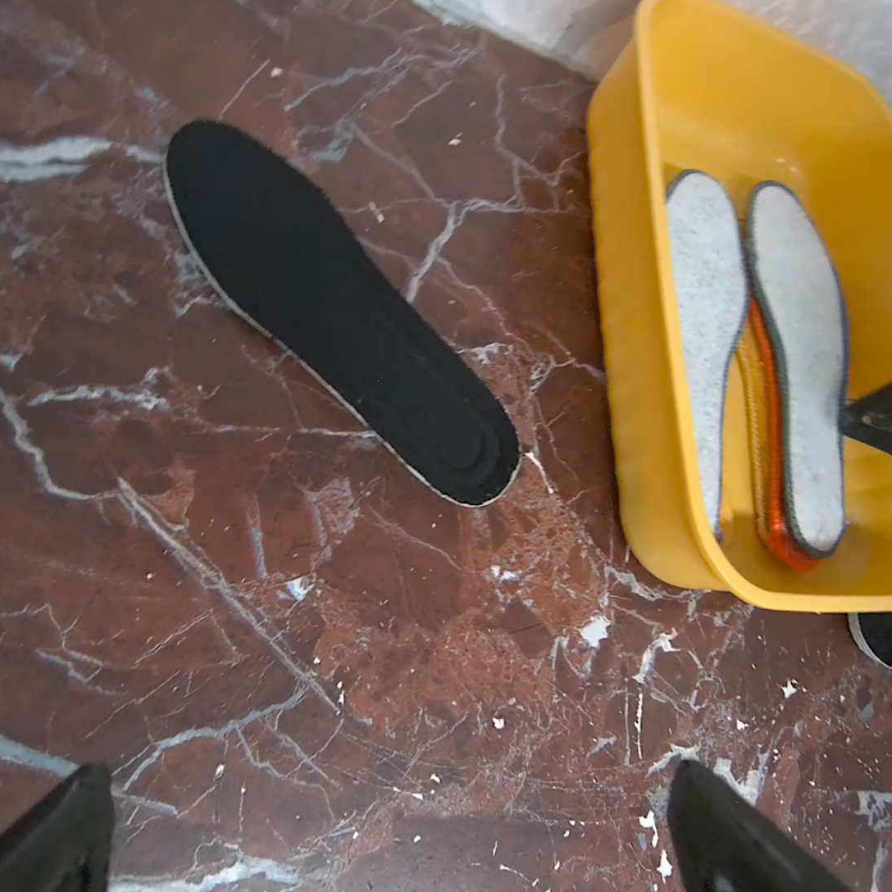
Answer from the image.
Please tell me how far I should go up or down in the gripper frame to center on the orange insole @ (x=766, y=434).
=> Go 5.6 cm down.
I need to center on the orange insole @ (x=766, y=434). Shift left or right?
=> From what I can see, right.
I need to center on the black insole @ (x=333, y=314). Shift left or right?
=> From what I can see, left.
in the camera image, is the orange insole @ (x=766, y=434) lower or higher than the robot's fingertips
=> The orange insole @ (x=766, y=434) is higher in the camera image.
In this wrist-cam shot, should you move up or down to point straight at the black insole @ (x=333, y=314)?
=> Direction: up.
